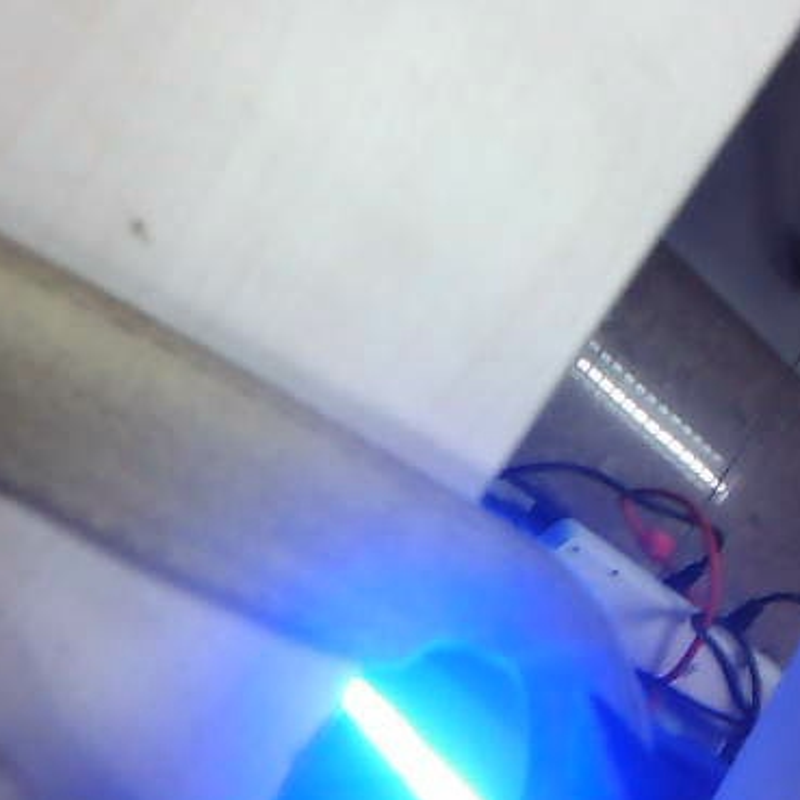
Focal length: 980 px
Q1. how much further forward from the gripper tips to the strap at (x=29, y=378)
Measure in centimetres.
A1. Roughly 3.5 centimetres.

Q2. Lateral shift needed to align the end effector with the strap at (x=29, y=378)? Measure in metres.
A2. Should be 0.029 metres to the left.

